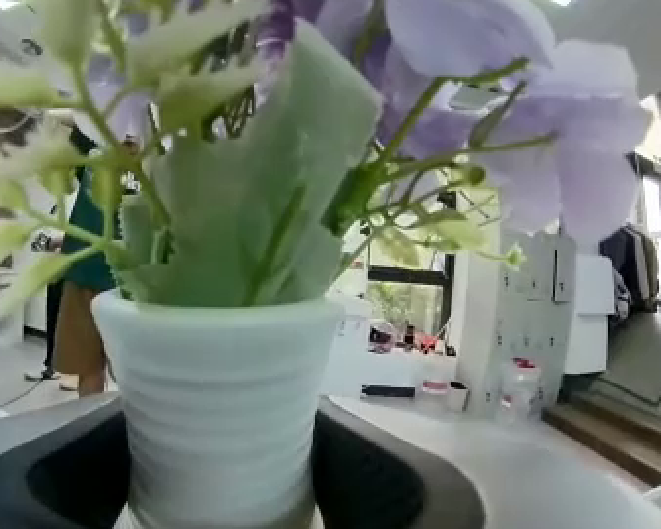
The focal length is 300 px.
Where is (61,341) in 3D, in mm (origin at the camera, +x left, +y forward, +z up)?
(1050, 853, -331)

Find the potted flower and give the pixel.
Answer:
[211,431]

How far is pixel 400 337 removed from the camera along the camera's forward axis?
8.896ft

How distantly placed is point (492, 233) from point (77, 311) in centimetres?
265.0

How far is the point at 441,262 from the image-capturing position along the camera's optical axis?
2950mm

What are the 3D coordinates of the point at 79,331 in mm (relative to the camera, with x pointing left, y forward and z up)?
(960, 875, -281)

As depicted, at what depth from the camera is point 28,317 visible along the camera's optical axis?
6.251 ft

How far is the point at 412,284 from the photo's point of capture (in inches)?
117.09

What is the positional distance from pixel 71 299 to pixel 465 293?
2.868 m

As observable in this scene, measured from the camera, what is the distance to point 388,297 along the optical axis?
9.797 feet

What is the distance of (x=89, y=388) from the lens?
3.118ft

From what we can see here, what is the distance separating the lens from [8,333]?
1600 millimetres

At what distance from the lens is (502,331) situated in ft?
7.390
